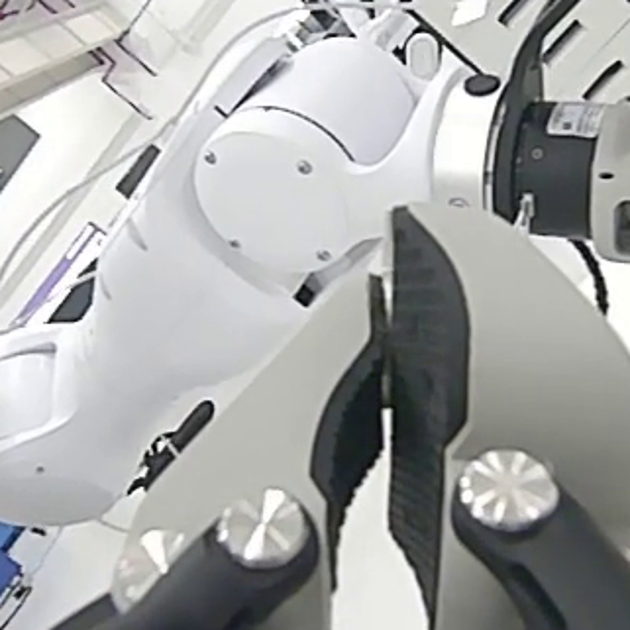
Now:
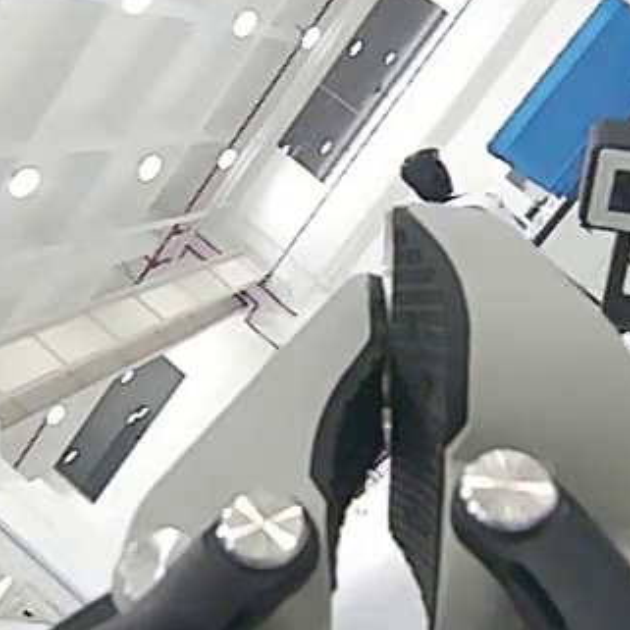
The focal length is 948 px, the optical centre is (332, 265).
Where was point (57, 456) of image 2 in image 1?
out of view
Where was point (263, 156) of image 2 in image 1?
out of view
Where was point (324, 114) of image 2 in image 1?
out of view
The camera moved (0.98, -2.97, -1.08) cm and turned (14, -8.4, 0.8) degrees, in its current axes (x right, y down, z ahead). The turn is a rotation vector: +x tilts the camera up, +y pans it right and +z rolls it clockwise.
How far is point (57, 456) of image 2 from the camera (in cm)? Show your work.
Same point in image 1: out of view, so can't triangulate
Depth ≈ 599.6 cm
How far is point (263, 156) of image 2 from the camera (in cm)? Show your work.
Same point in image 1: out of view, so can't triangulate
Depth ≈ 631.5 cm
